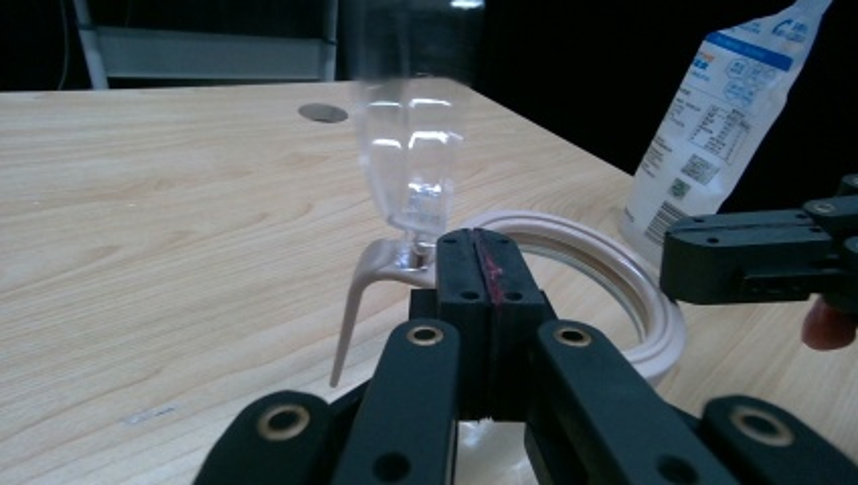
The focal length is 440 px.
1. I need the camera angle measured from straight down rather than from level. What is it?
54°
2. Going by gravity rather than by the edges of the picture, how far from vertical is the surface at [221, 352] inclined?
90°
